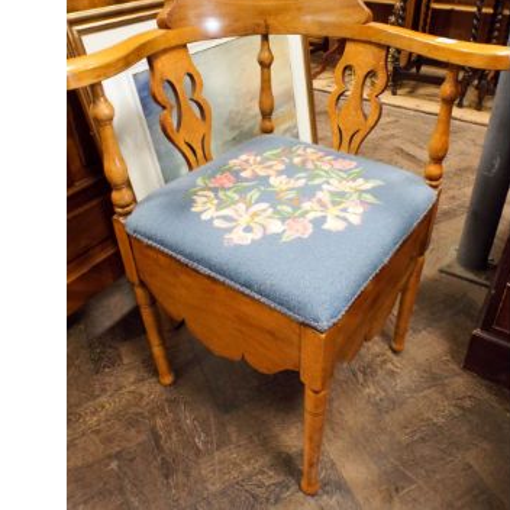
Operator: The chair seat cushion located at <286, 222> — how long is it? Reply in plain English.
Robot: 47.7 cm, roughly.
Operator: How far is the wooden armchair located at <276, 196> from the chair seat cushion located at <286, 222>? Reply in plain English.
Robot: Around 8.2 cm, point to point.
